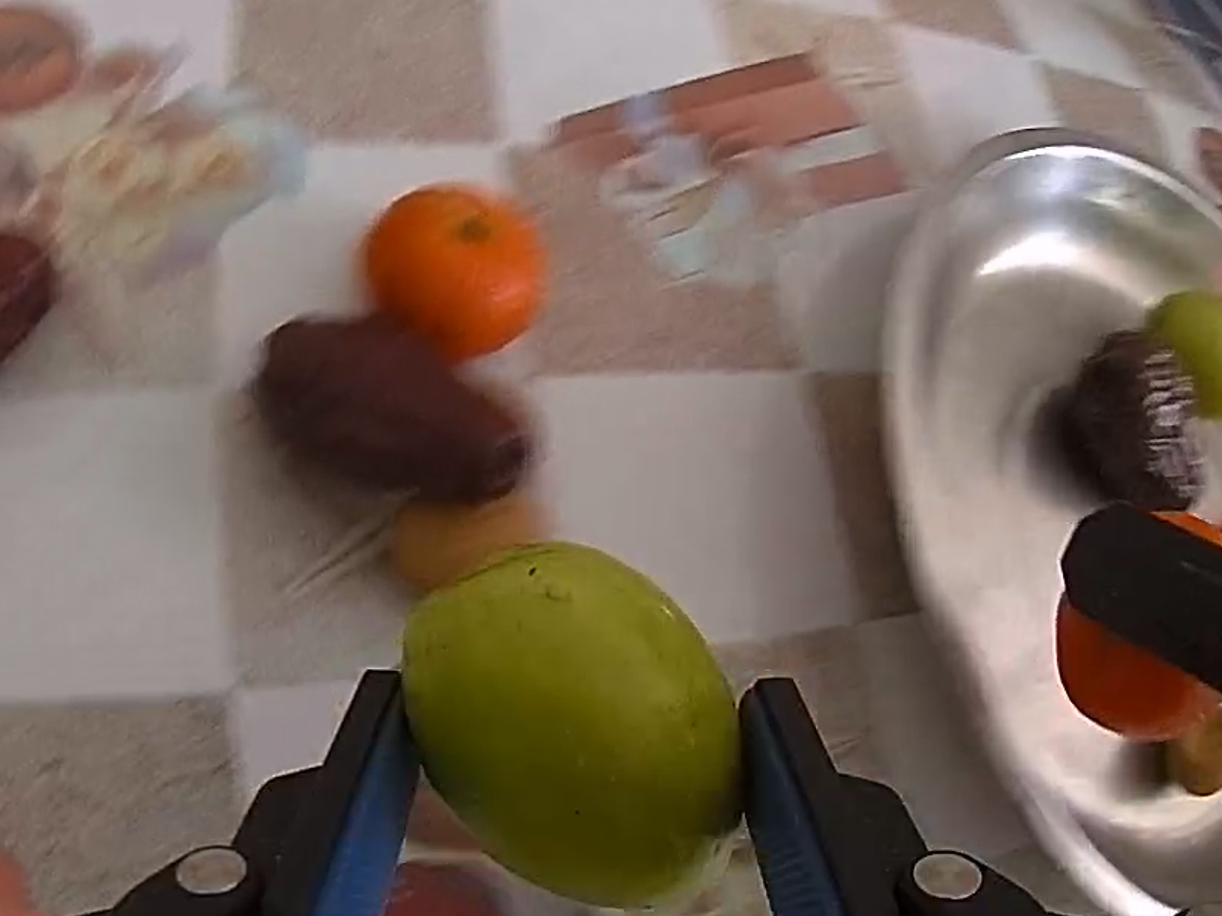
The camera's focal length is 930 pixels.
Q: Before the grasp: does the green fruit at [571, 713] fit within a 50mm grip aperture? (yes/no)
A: yes
